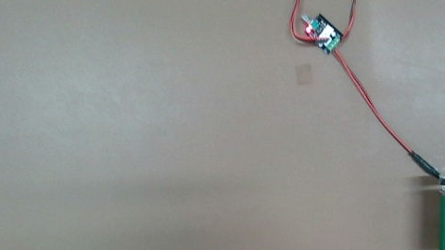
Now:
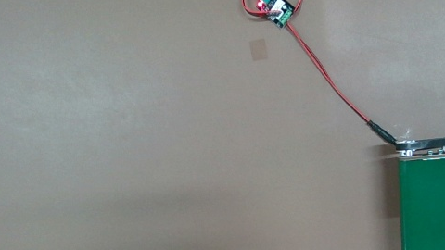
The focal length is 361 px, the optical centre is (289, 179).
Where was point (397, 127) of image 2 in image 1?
[439, 159]
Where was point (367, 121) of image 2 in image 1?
[409, 152]
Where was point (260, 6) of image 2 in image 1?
[308, 32]
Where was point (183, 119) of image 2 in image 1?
[224, 140]
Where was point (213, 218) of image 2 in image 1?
[248, 238]
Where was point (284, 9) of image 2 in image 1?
[332, 36]
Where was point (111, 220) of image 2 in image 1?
[146, 235]
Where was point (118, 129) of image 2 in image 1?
[159, 145]
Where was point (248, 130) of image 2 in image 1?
[289, 153]
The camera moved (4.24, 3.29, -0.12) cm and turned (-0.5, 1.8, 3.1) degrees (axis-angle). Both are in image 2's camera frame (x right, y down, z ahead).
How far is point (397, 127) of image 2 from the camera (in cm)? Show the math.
In image 1: (439, 159)
Lens distortion: small
Corrected for the turn = (439, 159) rotated by (0.5, -1.8, -3.1) degrees = (425, 148)
Shift in x = 425 - 397 = 28 px
Pixels from centre = 425 - 289 = 136 px
Depth = (focal length * move right - pixels from centre * move ahead) / shift = (361 * 4.24 - 136 * (-0.12)) / 28 = (1530.64 - (-16.32)) / 28 = 1546.96 / 28 = 55.2 cm
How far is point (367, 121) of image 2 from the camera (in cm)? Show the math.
In image 1: (409, 152)
Lens distortion: small
Corrected for the turn = (409, 152) rotated by (0.5, -1.8, -3.1) degrees = (395, 143)
Shift in x = 395 - 367 = 28 px
Pixels from centre = 395 - 289 = 106 px
Depth = (focal length * move right - pixels from centre * move ahead) / shift = (361 * 4.24 - 106 * (-0.12)) / 28 = (1530.64 - (-12.72)) / 28 = 1543.36 / 28 = 55.1 cm
